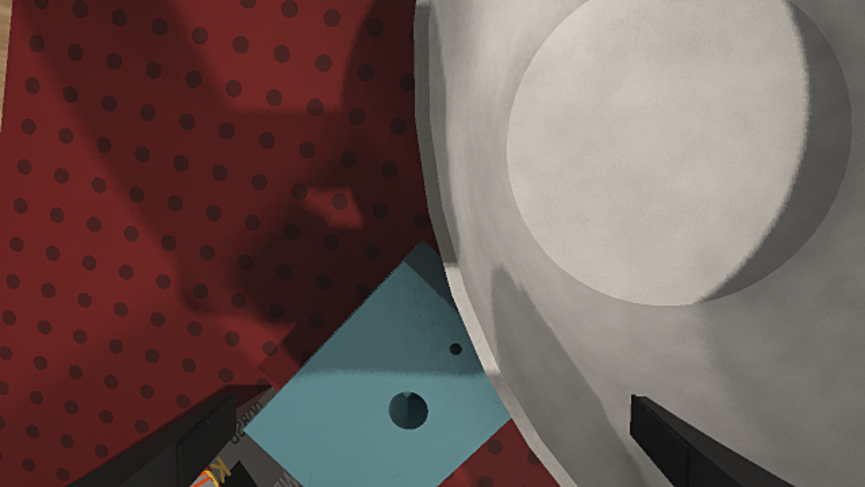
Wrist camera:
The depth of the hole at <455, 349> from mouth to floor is 8 millimetres.
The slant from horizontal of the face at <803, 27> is 0°.
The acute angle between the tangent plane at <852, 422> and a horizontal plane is 85°.
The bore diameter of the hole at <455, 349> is 5 millimetres.
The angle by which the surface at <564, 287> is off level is 73°.
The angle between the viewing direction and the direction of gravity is 9°.
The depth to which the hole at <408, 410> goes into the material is 27 millimetres.
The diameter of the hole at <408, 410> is 17 millimetres.
